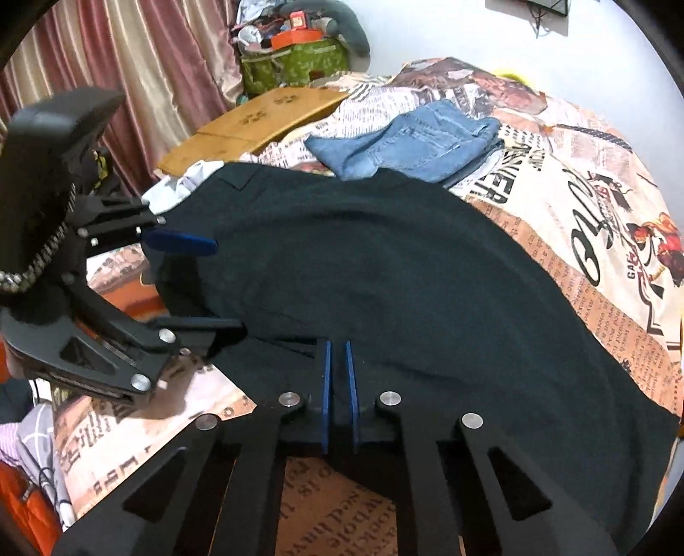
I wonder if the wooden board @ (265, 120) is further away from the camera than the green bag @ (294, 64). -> no
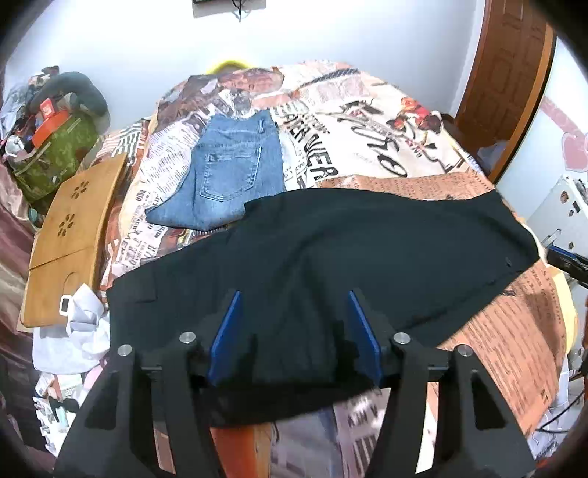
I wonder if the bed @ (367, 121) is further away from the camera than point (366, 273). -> yes
